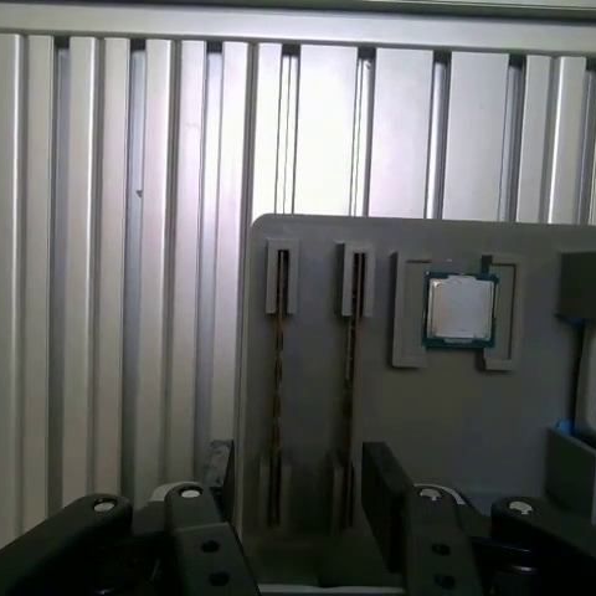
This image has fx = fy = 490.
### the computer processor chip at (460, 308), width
around 1.3 inches

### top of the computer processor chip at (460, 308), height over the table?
around 0.7 inches

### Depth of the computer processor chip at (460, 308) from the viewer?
around 9.5 inches

